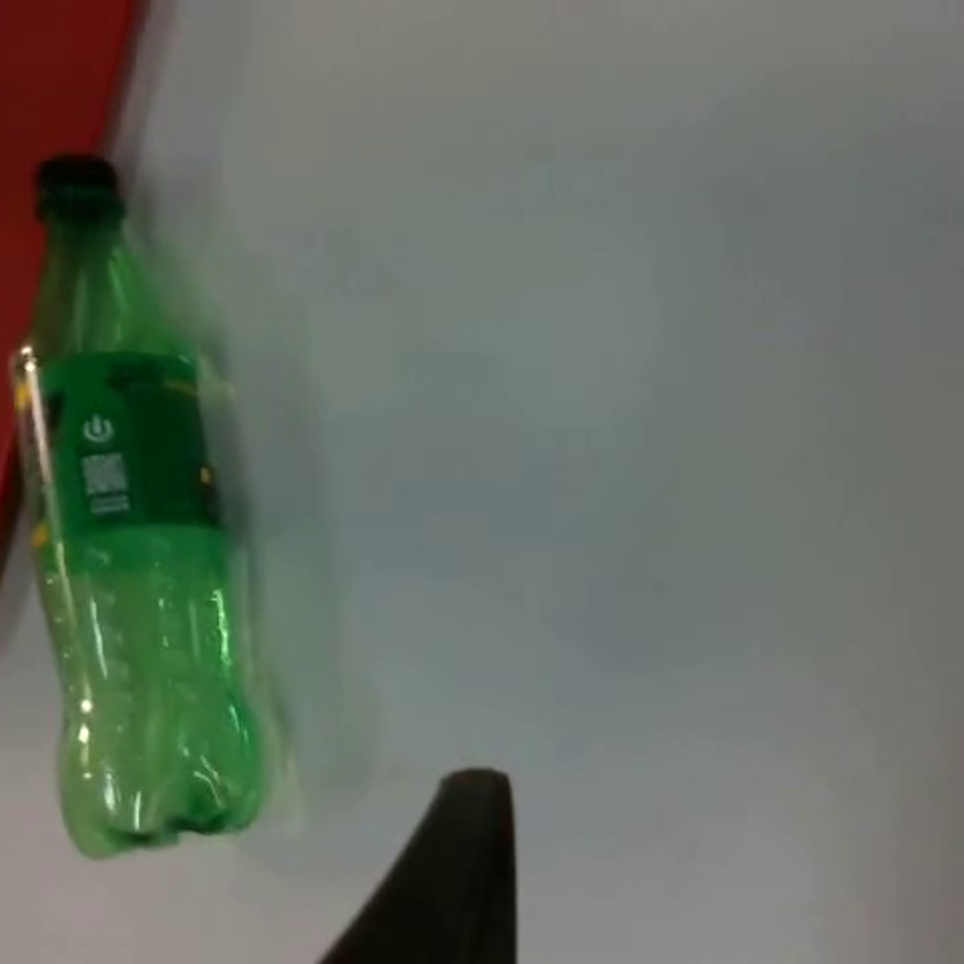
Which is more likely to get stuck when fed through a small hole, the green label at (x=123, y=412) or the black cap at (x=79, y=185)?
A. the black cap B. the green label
B.
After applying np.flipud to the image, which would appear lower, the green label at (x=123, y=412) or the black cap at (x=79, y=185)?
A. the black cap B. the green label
A.
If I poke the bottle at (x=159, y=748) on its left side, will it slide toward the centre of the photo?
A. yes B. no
A.
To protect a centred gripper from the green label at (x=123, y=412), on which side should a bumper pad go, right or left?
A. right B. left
B.
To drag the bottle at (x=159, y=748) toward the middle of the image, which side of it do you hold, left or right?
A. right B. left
A.
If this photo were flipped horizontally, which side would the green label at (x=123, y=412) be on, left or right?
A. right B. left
A.
